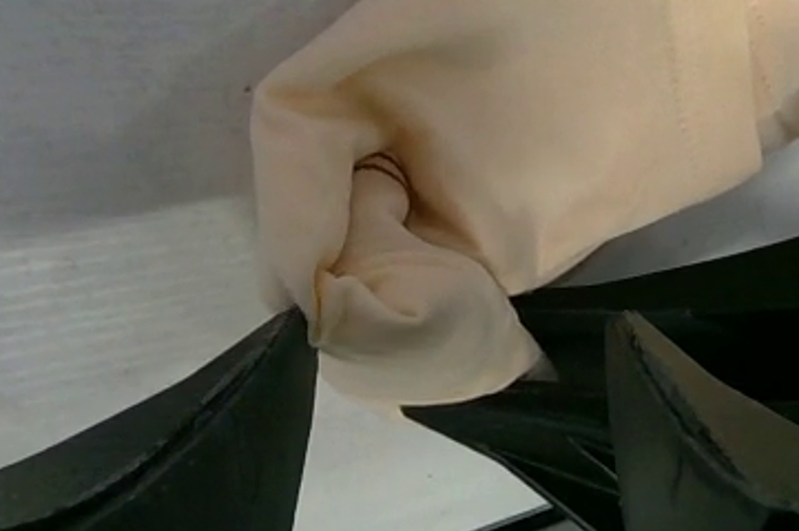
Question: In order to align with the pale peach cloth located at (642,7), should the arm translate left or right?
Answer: From what I can see, right.

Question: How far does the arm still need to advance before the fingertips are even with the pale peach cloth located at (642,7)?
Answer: 6.5 cm from the fingertips.

